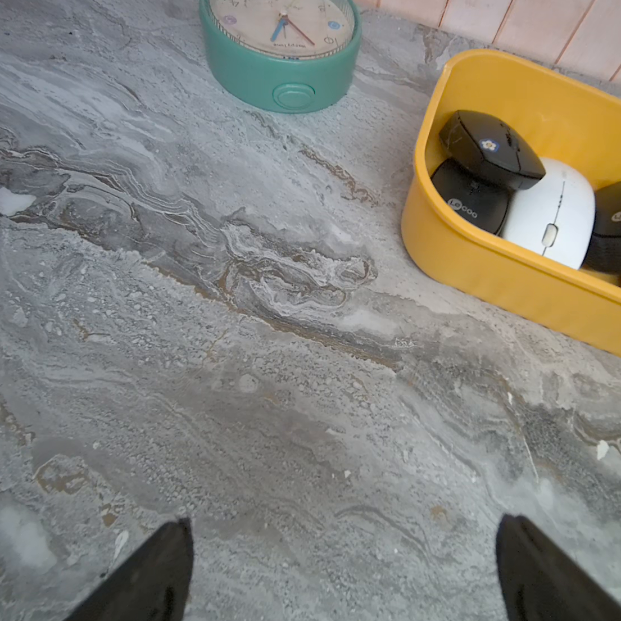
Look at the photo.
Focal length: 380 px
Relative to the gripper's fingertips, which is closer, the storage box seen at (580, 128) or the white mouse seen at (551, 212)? the white mouse
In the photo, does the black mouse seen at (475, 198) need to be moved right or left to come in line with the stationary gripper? left
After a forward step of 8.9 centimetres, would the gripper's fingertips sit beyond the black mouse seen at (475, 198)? no
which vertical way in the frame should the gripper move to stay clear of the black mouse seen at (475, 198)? down
